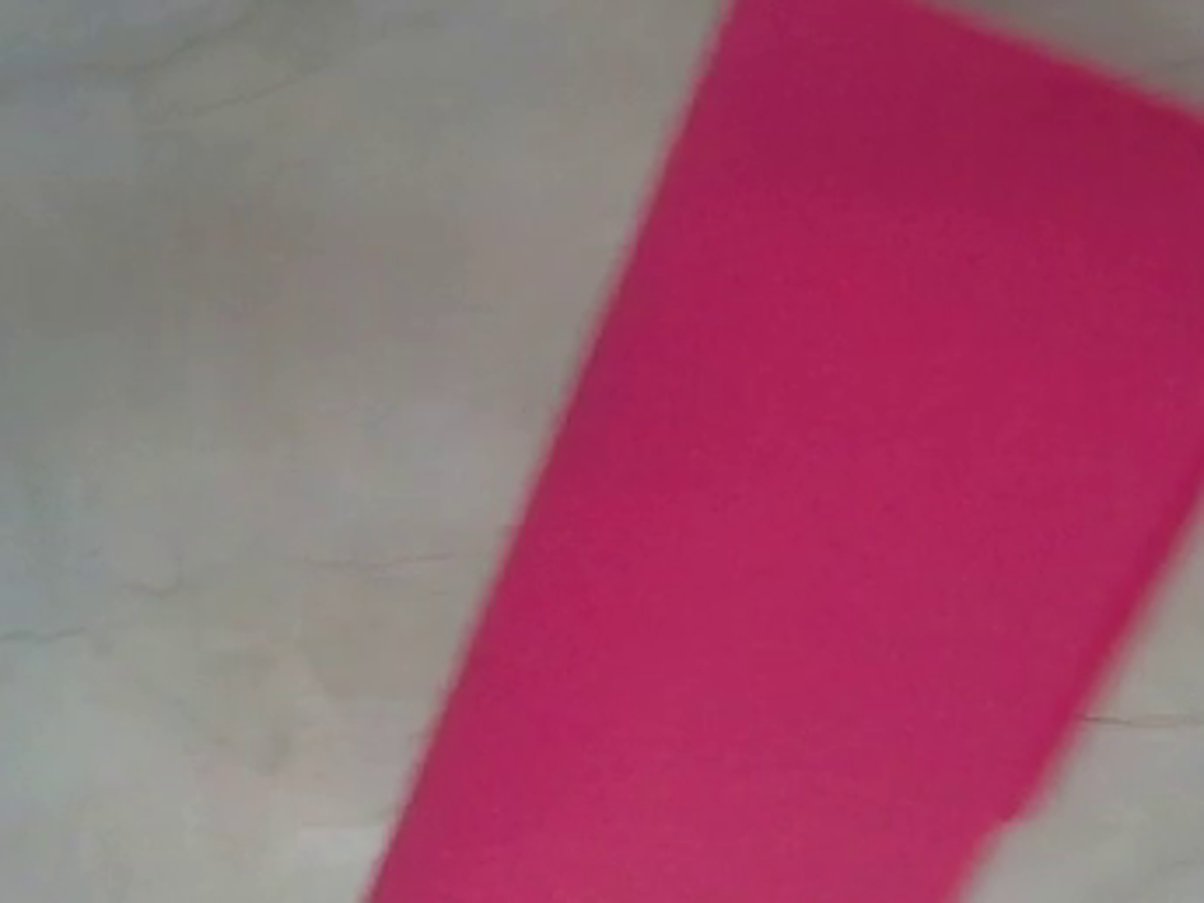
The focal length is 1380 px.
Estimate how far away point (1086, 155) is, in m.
0.188
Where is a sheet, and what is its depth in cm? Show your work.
Location: (869, 575)
Edges: (528, 498), (1069, 738)
Span in the image = √((1069 - 528)² + (738 - 498)²) = 592 px
Real span ≈ 9.6 cm
Distance from the camera = focal length · real span / span in the image = 1380 · 9.6 / 592 = 22.4 cm
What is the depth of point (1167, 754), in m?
0.188
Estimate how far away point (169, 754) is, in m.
0.284
